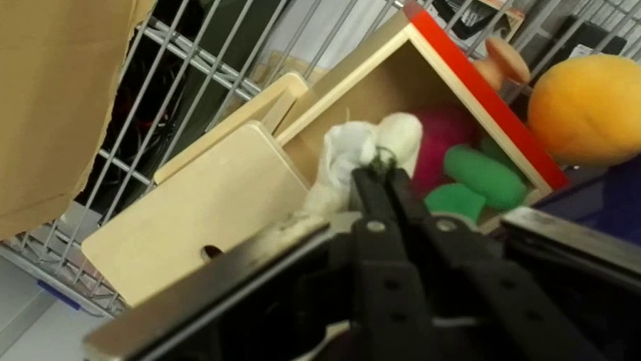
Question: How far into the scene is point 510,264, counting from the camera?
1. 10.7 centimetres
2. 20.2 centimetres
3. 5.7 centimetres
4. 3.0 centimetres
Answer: 1

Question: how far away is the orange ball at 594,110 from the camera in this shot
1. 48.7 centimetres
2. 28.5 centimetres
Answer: 2

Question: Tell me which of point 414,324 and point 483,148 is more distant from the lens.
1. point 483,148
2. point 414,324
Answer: 1

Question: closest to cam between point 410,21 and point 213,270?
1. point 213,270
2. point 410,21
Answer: 1

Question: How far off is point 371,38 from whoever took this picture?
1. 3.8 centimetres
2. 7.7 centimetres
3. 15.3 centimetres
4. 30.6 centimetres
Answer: 4

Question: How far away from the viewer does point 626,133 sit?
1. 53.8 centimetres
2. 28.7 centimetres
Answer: 2

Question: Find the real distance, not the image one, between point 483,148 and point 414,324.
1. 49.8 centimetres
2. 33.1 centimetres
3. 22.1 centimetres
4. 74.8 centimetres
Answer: 3

